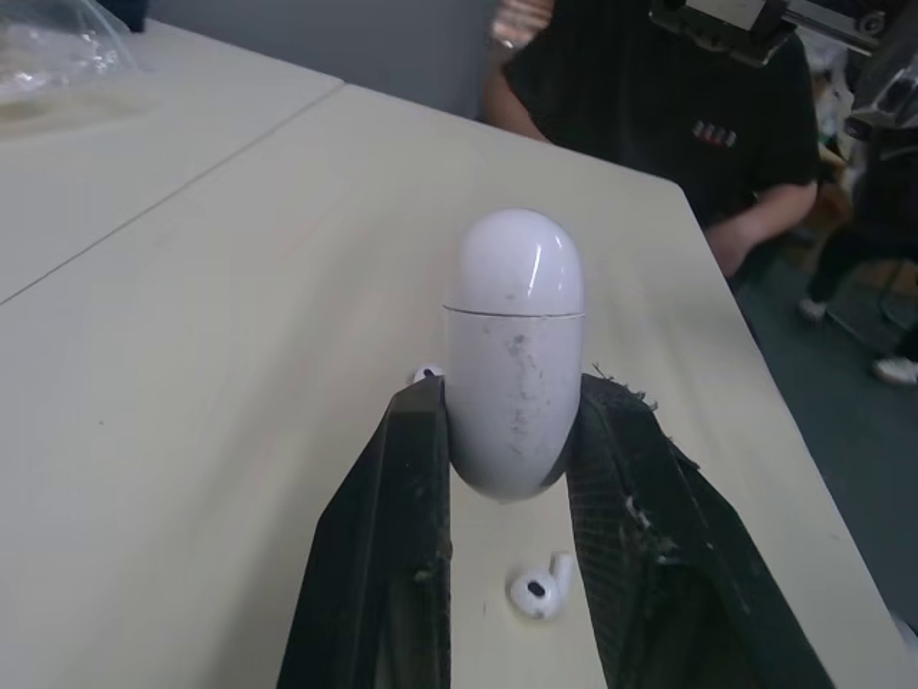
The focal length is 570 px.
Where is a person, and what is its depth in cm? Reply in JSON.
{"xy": [674, 114], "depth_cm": 84.9}
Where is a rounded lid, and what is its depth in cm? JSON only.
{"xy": [519, 257], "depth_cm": 7.6}
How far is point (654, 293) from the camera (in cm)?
41.2
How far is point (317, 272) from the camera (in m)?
0.318
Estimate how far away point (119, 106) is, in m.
0.428
